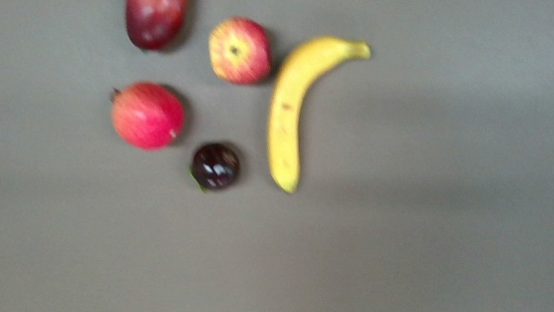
Would the apple near column 238, row 43 go between two walls 1 inch apart? Yes or no?
no
Give me the direct distance from the banana near column 315, row 56 to the apple near column 238, row 43. No need to be exact.
3 inches
